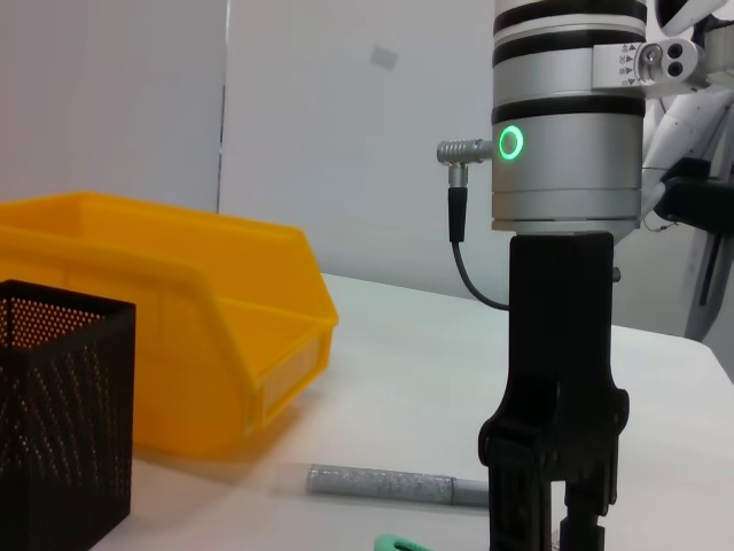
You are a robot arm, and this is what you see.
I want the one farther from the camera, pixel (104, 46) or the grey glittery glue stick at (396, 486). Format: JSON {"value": "pixel (104, 46)"}
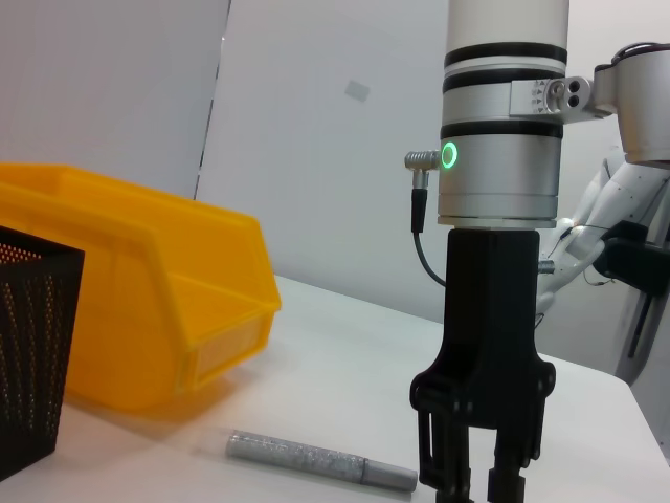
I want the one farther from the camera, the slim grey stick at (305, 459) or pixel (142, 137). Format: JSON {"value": "pixel (142, 137)"}
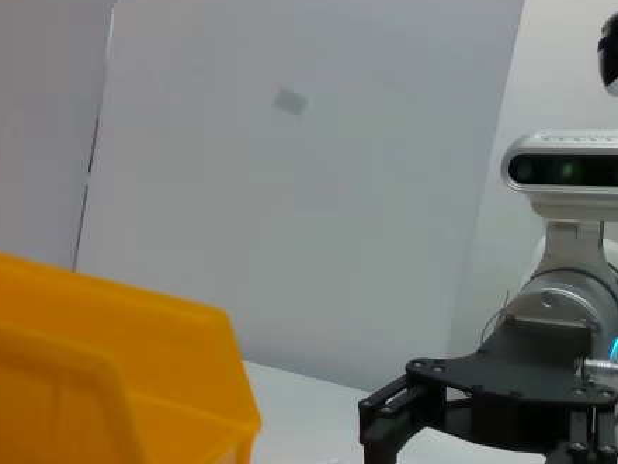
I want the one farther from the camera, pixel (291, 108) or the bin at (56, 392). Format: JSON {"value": "pixel (291, 108)"}
